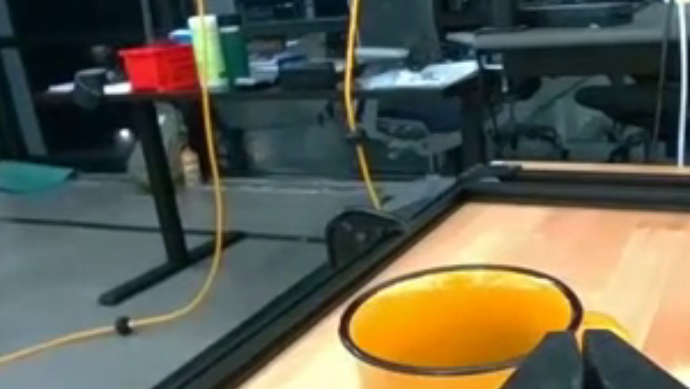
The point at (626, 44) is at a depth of 1.05m.
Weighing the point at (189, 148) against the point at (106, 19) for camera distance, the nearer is the point at (189, 148).
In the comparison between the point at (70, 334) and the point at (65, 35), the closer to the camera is the point at (70, 334).
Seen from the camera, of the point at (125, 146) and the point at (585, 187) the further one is the point at (125, 146).
